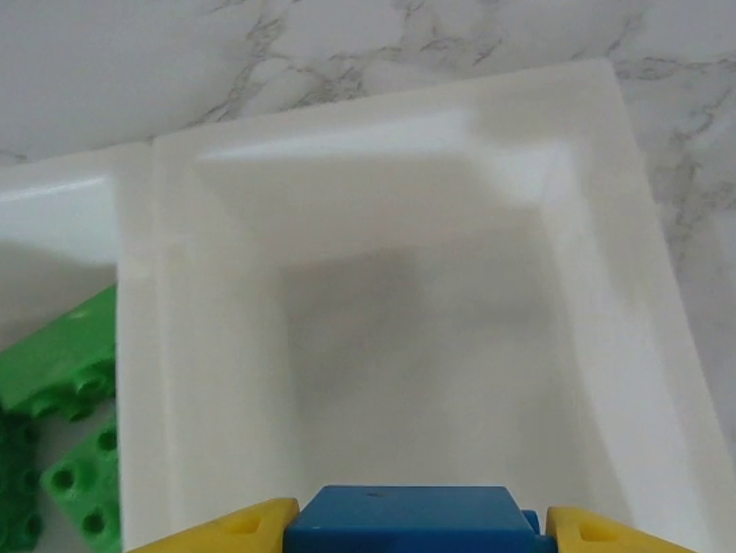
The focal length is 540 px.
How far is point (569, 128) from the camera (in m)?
0.134
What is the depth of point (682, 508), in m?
0.118
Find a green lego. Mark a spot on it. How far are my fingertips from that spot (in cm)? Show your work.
Where the fingertips would meet: pixel (421, 535), depth ≈ 9.3 cm
Green lego: pixel (60, 371), depth ≈ 17.0 cm
Forward = object depth - fingertip depth = 17.0 - 9.3 = 7.7 cm
Right of the fingertips ≈ -11.6 cm
Down from the fingertips ≈ -2.2 cm
Total distance = √(forward² + right² + down²) = √(7.7² + (-11.6)² + (-2.2)²) = 14.1 cm
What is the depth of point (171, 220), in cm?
13.0
